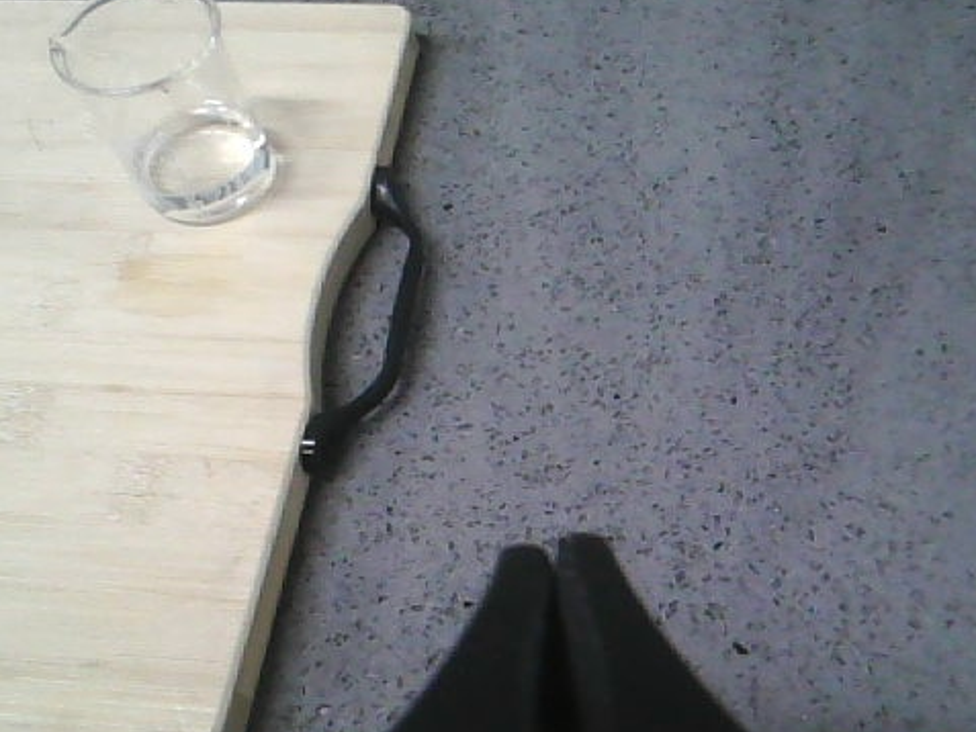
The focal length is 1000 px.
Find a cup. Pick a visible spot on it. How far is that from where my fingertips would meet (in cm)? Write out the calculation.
Where the fingertips would meet: pixel (568, 614), depth ~ 11.7 cm
Cup: pixel (201, 170), depth ~ 31.9 cm
Ahead = object depth - fingertip depth = 31.9 - 11.7 = 20.2 cm
Right of the fingertips ~ -11.5 cm
Down from the fingertips ~ -8.6 cm
Straight-line distance = sqrt(ahead**2 + right**2 + down**2) = sqrt(20.2**2 + (-11.5)**2 + (-8.6)**2) = 24.8 cm
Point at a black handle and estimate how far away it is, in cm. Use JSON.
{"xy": [324, 436], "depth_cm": 28.6}
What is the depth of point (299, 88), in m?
0.362
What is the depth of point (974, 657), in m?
0.253
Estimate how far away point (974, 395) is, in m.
0.295
